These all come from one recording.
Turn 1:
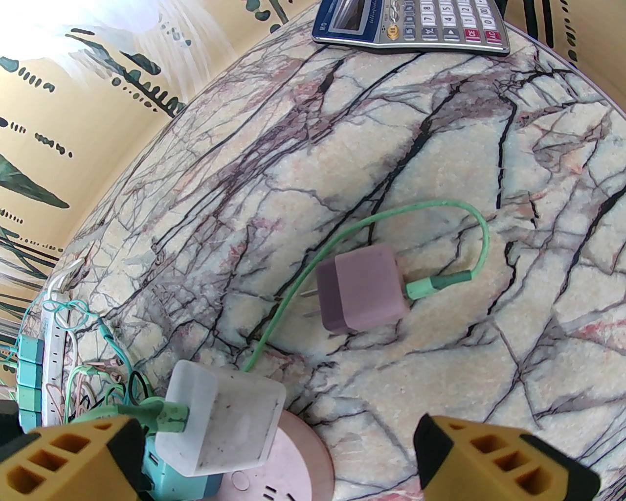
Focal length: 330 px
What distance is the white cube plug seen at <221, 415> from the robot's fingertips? 5.5 cm.
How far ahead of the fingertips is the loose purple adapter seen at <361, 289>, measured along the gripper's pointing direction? 8.3 cm.
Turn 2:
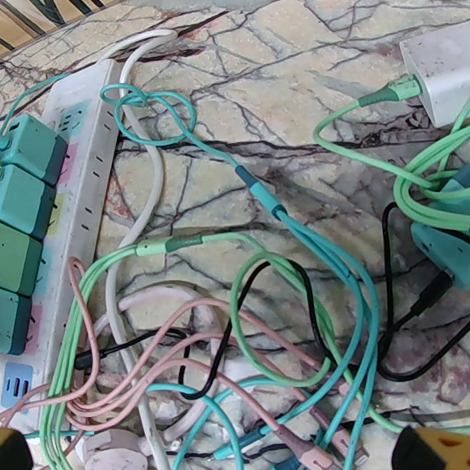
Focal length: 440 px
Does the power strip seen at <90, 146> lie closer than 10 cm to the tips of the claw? No.
